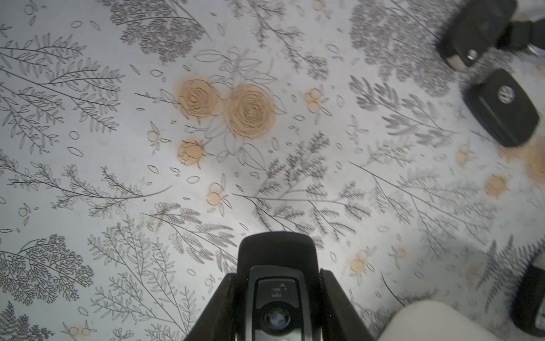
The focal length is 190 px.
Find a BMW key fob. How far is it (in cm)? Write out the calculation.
Pixel: (479, 25)
Endpoints: (458, 16), (495, 42)
Span in pixels = √((495 − 458)² + (42 − 16)²) = 45 px
Actual span ≈ 3.5 cm
Depth = focal length × actual span ÷ span in pixels = 190 × 3.5 ÷ 45 = 14.8 cm
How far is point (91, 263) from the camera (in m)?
0.152
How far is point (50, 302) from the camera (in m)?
0.152
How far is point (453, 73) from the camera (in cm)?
16.4
